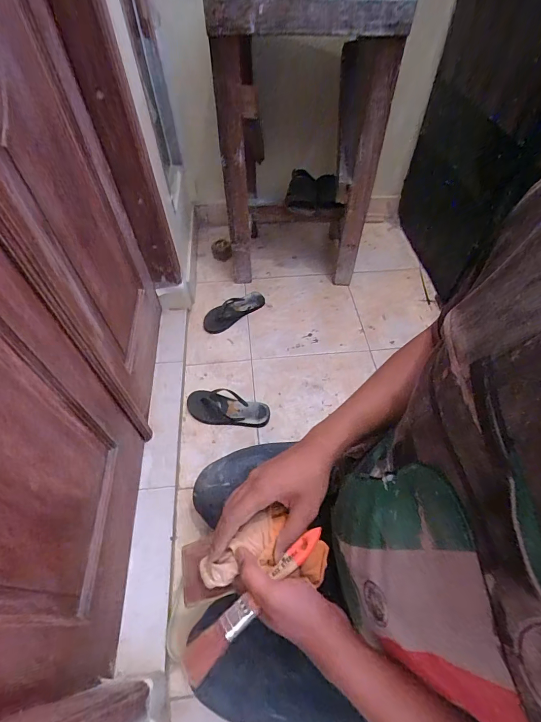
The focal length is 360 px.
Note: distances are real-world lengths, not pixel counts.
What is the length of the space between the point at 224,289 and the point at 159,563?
0.934 m

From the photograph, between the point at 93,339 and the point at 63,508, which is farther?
the point at 93,339

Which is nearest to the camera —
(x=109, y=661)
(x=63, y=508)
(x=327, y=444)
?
(x=327, y=444)

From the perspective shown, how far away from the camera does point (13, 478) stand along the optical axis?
466mm

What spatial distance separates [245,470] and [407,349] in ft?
1.303

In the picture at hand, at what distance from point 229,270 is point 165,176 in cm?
40.4

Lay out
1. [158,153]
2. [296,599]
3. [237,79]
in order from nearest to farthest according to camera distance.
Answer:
[296,599]
[237,79]
[158,153]

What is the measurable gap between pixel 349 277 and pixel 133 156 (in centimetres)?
83.5

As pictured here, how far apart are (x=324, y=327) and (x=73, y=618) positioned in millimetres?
1003

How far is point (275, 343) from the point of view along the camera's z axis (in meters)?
1.209

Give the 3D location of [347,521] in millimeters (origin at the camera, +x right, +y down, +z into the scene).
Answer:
(88, 183, 407)

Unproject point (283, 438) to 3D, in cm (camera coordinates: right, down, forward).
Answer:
(3.7, 22.0, 101.4)

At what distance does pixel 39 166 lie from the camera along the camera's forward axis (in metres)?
0.589

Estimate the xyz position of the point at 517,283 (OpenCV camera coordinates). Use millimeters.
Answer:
(176, -55, 254)

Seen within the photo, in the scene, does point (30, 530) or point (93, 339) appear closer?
point (30, 530)

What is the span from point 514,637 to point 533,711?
0.115 ft

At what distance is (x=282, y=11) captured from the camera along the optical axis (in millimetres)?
780

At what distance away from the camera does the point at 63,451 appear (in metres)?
0.596

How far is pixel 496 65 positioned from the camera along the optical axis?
976 mm

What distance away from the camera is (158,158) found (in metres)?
1.204

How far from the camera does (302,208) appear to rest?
124.0 cm

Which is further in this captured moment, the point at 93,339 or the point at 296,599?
the point at 93,339

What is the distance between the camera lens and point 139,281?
1.070m
